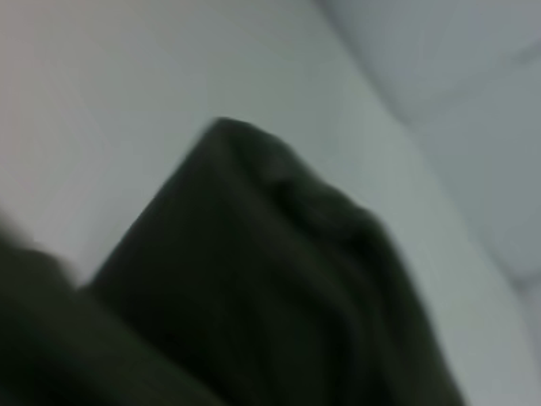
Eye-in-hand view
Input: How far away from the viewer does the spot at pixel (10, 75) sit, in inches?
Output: 14.6 inches
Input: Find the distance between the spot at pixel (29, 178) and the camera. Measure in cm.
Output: 34.7 centimeters
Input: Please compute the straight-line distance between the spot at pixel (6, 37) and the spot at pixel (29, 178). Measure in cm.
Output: 7.5 centimeters
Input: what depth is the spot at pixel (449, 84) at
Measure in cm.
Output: 97.0 centimeters
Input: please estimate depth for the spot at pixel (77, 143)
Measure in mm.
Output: 390 millimeters
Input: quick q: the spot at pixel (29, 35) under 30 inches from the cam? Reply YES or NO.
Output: YES
